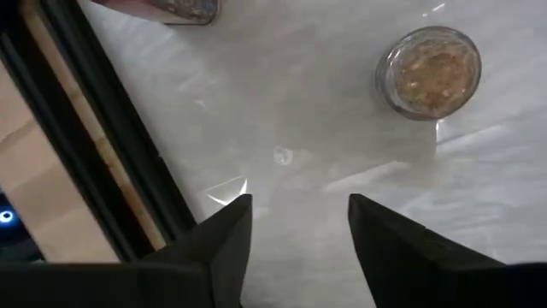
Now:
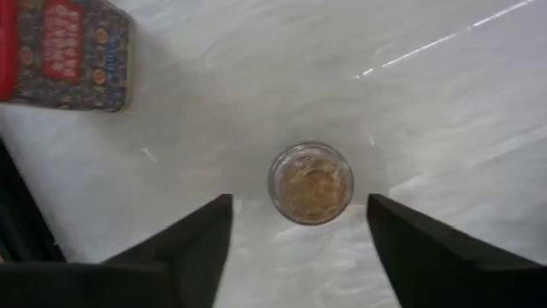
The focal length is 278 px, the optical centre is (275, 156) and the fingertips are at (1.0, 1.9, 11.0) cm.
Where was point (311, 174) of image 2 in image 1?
[435, 59]
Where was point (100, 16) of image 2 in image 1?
out of view
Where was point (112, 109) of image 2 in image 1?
[205, 20]
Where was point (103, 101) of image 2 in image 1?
[199, 9]
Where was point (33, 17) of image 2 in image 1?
out of view
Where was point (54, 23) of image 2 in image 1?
out of view
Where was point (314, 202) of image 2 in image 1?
[435, 91]
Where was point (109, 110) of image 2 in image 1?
[202, 23]
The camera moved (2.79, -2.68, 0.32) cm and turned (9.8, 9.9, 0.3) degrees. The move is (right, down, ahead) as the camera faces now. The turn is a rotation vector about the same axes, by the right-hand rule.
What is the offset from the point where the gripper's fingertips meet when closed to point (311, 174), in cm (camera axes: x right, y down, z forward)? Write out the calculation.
Same point in image 1: (435, 59)
Lens distortion: small
Without the rotation = (435, 59) rotated by (-9.8, -9.9, -0.3) degrees = (371, 114)
Parallax in x = 371 - 311 = 60 px
Pixels from centre = 371 - 275 = 96 px
Depth = (focal length * move right - pixels from centre * move ahead) / parallax = (278 * 2.79 - 96 * 0.32) / 60 = (775.62 - 30.72) / 60 = 744.9 / 60 = 12.4 cm
Right of the camera = (x - centre x) * depth / focal length = (311 - 275) * 12.4 / 278 = 1.6 cm
Down from the camera = (y - centre y) * depth / focal length = (174 - 156) * 12.4 / 278 = 0.8 cm
From the fingertips = (right, down, depth) - fingertips = (1.6, 0.8, 12.4) - (1.0, 1.9, 11.0) = (0.6, -1.1, 1.4) cm
Would the fingertips close on that exact spot? no
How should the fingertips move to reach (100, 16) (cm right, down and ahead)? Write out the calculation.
Same point in image 1: out of view, so can't triangulate
Estimated depth: about 15.1 cm
Right of the camera: about -9.7 cm
Down from the camera: about -7.7 cm
From the fingertips = (right, down, depth) - fingertips = (-9.7, -7.7, 15.1) - (1.0, 1.9, 11.0) = (-10.7, -9.6, 4.1) cm
Would the fingertips close on that exact spot? no
